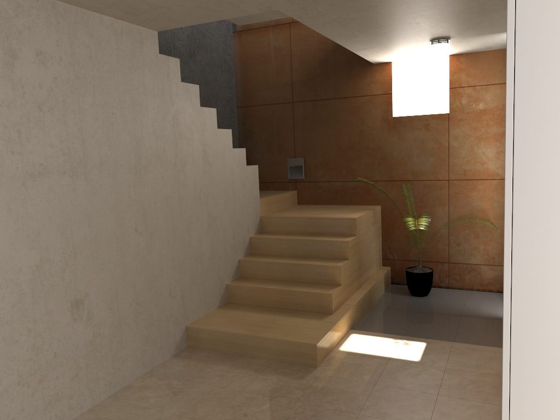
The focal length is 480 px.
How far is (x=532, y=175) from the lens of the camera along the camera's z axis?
4.44 ft

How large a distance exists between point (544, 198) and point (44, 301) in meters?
2.58

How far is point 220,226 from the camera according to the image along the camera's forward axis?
4452mm

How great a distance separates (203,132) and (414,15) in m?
1.92

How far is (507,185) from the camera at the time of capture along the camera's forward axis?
139cm

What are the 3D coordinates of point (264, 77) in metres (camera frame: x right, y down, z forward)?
(-0.19, -1.65, 6.03)

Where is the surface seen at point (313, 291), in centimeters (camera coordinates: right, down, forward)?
(29, 70, 420)

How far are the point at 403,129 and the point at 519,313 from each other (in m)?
4.20

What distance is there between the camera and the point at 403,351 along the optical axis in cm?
373

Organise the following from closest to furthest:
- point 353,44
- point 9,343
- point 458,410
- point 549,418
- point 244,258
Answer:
point 549,418, point 9,343, point 458,410, point 353,44, point 244,258

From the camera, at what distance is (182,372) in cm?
355

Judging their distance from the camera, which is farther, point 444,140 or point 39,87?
point 444,140

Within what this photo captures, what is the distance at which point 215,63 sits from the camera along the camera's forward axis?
5782 millimetres

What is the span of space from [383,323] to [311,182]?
211 centimetres

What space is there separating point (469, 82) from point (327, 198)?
2.02 m

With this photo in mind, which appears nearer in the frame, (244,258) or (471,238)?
(244,258)

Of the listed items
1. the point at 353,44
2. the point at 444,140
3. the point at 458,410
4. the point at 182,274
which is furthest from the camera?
the point at 444,140

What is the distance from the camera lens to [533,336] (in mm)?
1407

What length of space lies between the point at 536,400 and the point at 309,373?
217 cm

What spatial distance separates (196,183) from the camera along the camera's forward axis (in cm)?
410

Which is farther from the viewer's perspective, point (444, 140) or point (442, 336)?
point (444, 140)

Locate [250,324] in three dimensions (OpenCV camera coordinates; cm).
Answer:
(-24, 94, 396)

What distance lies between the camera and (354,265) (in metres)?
4.68
